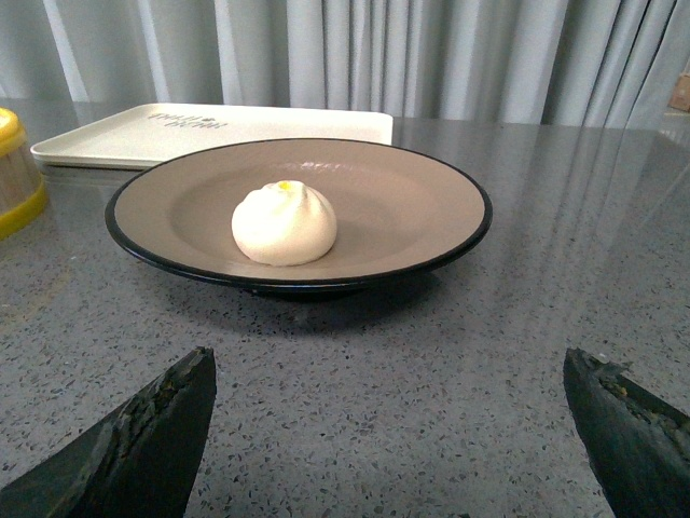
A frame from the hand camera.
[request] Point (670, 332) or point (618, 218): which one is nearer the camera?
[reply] Point (670, 332)
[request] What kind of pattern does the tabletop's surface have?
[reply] It has a fine speckled pattern.
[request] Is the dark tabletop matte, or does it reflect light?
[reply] It is somewhat glossy and reflects light.
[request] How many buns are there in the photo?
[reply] Just one
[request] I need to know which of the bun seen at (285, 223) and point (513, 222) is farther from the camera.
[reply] Point (513, 222)
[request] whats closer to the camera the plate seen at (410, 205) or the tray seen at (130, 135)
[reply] The plate
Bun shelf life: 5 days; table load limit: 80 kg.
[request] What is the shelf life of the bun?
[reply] The bun's shelf life is 5 days.
